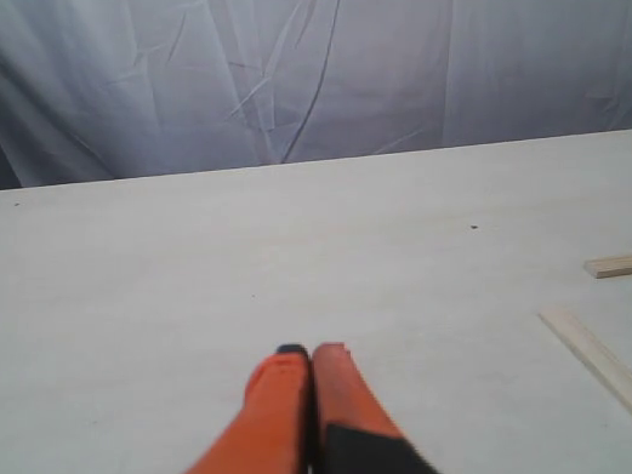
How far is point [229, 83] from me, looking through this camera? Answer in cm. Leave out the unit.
79

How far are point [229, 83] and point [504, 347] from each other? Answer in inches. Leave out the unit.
21

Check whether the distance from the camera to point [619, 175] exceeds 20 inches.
Yes

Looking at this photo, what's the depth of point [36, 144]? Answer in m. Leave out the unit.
0.90

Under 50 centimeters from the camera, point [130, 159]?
No

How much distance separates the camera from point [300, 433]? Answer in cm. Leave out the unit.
9

